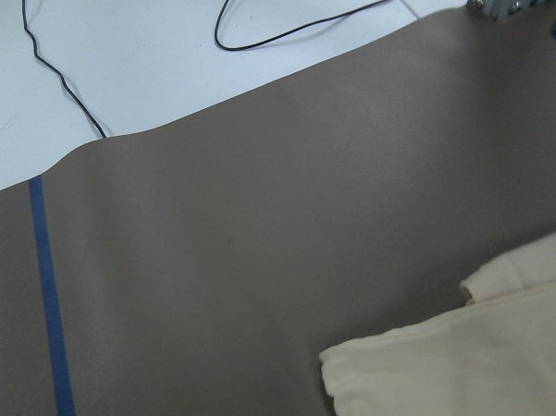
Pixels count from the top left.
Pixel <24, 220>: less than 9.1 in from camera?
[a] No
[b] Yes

[a]

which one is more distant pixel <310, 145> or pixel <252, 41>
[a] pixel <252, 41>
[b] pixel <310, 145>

[a]

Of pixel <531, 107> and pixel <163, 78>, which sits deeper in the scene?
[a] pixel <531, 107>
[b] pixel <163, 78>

[b]

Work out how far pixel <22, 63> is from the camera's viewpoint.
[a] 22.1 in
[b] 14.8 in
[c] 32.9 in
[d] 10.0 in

[a]

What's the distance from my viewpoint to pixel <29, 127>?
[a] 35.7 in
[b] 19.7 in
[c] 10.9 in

[b]

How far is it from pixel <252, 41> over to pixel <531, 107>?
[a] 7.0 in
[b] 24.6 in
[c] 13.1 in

[c]

